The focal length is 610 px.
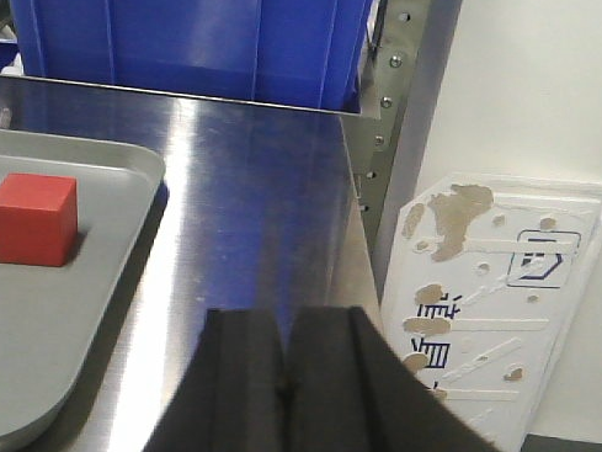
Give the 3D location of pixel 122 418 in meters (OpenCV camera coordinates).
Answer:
(-0.072, 0.077, 0.251)

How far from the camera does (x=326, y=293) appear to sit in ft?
1.095

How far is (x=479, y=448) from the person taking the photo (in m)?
0.076

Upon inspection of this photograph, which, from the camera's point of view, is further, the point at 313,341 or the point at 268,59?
the point at 268,59

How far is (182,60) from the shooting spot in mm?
559

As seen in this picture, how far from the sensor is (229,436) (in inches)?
3.18

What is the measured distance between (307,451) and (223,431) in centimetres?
1.1

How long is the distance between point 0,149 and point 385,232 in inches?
23.62

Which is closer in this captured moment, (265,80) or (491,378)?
(265,80)

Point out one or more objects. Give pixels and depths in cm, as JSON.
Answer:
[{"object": "white panel", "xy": [506, 293], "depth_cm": 94.7}, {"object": "perforated post", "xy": [408, 58], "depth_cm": 68.9}, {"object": "red block", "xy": [32, 219], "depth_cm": 29.8}]

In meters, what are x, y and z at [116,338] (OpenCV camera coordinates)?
(-0.086, 0.052, 0.287)

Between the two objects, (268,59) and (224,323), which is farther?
(268,59)

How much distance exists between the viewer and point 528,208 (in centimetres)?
88.2

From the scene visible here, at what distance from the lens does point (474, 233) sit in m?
0.890

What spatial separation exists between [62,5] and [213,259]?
32.0cm

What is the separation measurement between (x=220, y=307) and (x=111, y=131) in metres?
0.227

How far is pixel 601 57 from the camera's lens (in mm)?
782

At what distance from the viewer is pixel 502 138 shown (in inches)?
32.97
